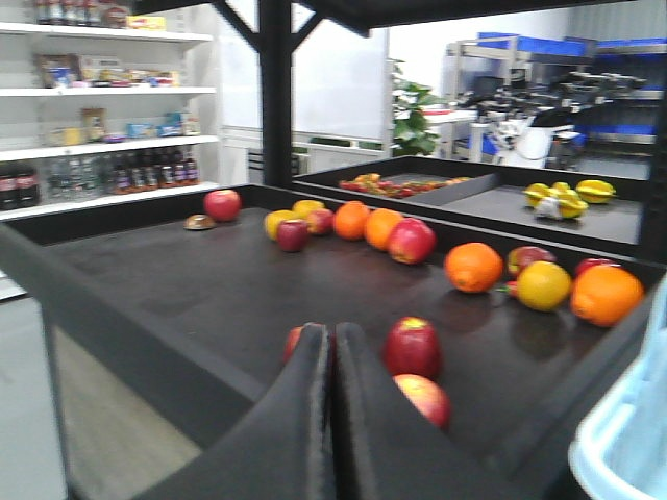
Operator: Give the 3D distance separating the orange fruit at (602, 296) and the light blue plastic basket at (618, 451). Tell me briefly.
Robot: Around 477 mm.
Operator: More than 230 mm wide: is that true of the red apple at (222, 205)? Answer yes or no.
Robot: No.
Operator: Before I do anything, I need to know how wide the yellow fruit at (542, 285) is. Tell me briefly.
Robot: Approximately 82 mm.
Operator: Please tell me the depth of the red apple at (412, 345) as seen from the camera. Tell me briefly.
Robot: Roughly 600 mm from the viewpoint.
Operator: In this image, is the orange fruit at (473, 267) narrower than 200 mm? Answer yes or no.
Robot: Yes.
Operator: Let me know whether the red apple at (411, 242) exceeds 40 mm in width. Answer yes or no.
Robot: Yes.
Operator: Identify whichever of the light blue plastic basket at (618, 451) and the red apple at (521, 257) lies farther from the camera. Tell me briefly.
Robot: That would be the red apple.
